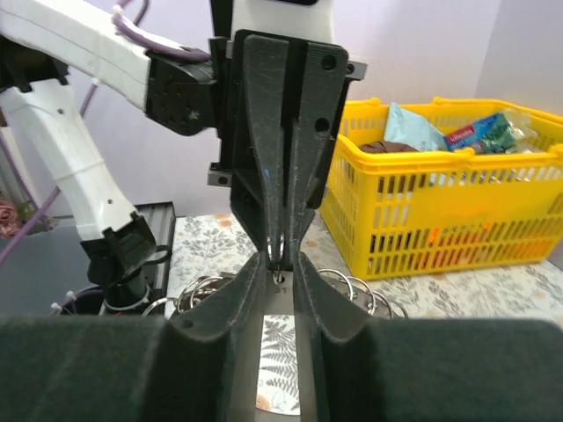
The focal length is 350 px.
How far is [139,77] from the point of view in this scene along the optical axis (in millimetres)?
299

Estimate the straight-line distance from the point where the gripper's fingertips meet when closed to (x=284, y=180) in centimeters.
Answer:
4.5

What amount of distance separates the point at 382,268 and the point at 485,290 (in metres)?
0.18

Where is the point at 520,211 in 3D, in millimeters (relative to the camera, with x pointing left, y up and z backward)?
(-384, 6, -551)

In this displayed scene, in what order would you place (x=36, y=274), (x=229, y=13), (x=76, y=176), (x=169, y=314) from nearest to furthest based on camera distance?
(x=229, y=13) → (x=76, y=176) → (x=169, y=314) → (x=36, y=274)

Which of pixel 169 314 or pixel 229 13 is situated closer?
pixel 229 13

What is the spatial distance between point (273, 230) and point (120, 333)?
0.418ft

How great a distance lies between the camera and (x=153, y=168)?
0.77 m

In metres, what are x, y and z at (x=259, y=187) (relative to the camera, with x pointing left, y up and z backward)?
(0.012, 0.015, -0.192)

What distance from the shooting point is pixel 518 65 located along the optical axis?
714 millimetres

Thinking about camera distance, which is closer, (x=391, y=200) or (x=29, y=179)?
(x=391, y=200)

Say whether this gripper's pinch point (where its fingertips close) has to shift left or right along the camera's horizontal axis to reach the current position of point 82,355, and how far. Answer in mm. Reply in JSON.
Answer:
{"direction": "left", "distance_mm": 17}

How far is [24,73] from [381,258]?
0.53 meters

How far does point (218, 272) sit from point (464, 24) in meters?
0.74

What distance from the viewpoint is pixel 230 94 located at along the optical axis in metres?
0.19

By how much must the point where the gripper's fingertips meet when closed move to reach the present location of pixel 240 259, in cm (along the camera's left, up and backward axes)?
(7.5, -6.4, -49.5)

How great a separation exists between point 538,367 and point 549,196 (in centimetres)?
65.0

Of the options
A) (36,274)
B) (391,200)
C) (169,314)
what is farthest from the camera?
(36,274)

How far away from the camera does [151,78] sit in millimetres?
294

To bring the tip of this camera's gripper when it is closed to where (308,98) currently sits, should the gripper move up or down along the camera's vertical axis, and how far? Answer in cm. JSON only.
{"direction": "up", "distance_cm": 7.9}

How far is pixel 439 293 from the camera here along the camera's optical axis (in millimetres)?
572

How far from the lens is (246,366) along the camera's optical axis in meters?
0.07

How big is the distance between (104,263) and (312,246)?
1.230 ft

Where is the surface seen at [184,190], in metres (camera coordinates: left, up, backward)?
(0.230, 0.058, -0.814)

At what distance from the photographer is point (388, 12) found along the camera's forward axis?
71.0 cm

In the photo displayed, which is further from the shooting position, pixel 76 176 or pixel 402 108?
pixel 402 108

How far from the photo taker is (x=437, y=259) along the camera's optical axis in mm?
590
